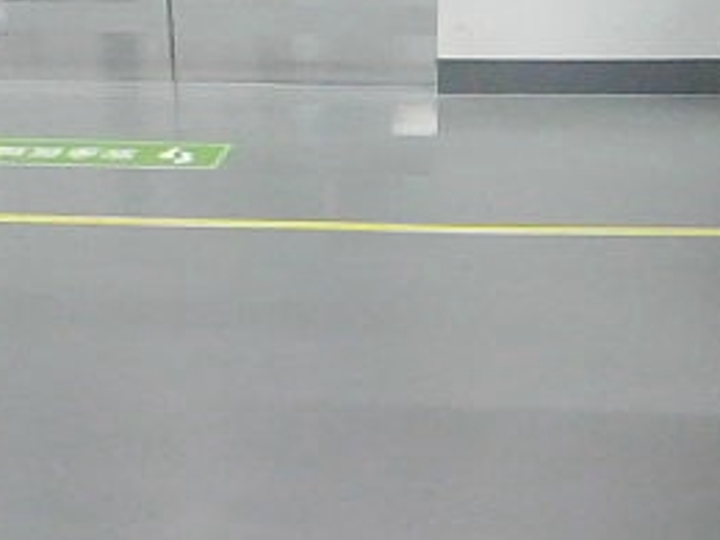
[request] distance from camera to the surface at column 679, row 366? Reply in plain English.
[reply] The surface at column 679, row 366 lies at roughly 7.8ft from the camera.
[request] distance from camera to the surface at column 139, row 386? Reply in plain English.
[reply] The surface at column 139, row 386 lies at roughly 7.7ft from the camera.
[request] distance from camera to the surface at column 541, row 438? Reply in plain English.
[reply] The surface at column 541, row 438 lies at roughly 7.0ft from the camera.
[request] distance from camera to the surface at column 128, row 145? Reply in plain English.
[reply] The surface at column 128, row 145 lies at roughly 12.6ft from the camera.
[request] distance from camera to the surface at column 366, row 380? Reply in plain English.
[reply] The surface at column 366, row 380 lies at roughly 7.7ft from the camera.
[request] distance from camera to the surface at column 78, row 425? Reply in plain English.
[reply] The surface at column 78, row 425 lies at roughly 7.3ft from the camera.
